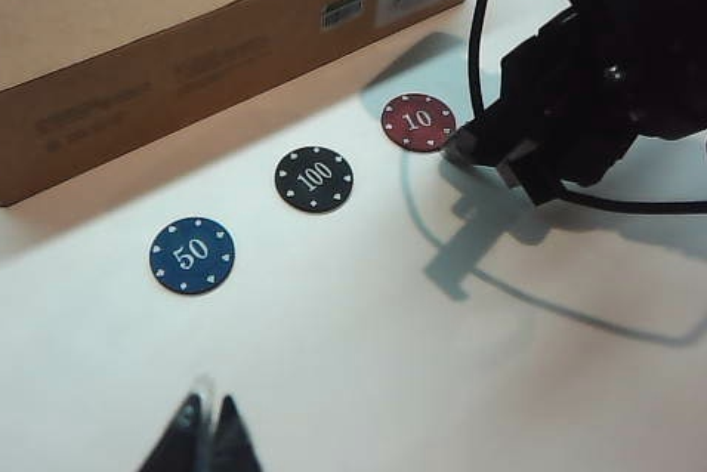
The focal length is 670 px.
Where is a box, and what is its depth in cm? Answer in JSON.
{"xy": [68, 70], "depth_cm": 28.2}
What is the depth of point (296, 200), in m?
0.319
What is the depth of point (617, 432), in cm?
25.8
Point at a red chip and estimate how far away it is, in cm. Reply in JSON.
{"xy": [419, 122], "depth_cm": 35.0}
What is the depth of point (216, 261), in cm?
29.9
